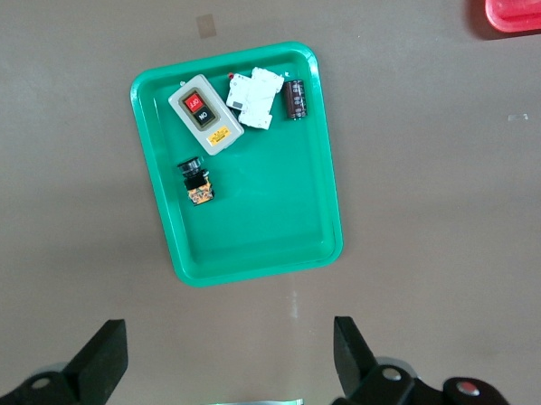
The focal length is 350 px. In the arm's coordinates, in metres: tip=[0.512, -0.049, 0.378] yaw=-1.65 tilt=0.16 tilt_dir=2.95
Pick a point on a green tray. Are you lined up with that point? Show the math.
Green tray: at (270, 221)
Spot straight below the gripper: (251, 171)
Offset right in the picture ≈ 0.028 m
Offset up in the picture ≈ -0.082 m
Picture right, in the arm's axes = (cos(yaw), sin(yaw)) = (cos(-1.65), sin(-1.65)) = (-0.079, -0.997)
Picture up, in the arm's axes = (-sin(yaw), cos(yaw)) = (0.997, -0.079)
Move = offset right * picture right + offset up * picture up = 0.028 * (-0.079, -0.997) + (-0.082) * (0.997, -0.079) = (-0.084, -0.021) m
New position = tip + move = (0.512, -0.049) + (-0.084, -0.021) = (0.428, -0.070) m
Distance to move = sqrt((-0.084)^2 + (-0.021)^2) = 0.087 m
Lined up (within 0.02 m)? 0.087 >= 0.02, so no
